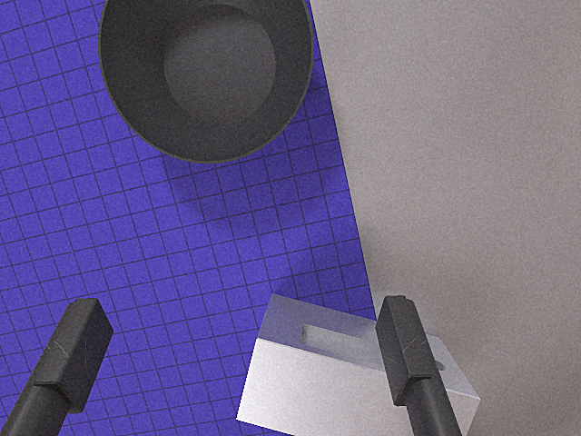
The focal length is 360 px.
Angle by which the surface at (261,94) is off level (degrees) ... 1°
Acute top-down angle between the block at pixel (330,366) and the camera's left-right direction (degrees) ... 14°
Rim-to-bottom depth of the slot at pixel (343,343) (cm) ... 0.5 centimeters
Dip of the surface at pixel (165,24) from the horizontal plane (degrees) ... 48°
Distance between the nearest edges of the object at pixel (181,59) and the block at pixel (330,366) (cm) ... 7.3 centimeters
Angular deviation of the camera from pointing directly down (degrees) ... 11°
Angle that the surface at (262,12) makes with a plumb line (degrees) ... 41°
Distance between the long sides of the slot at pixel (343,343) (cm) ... 1.9 centimeters
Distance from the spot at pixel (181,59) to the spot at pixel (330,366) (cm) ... 15.5 centimeters
